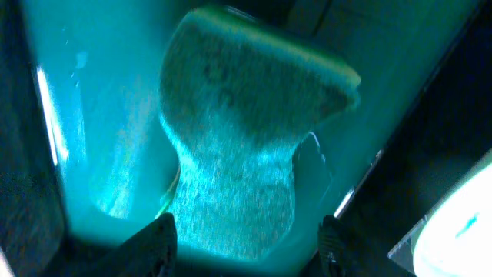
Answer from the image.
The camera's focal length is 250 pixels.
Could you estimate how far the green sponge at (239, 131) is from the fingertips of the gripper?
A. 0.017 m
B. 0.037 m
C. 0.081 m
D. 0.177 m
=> B
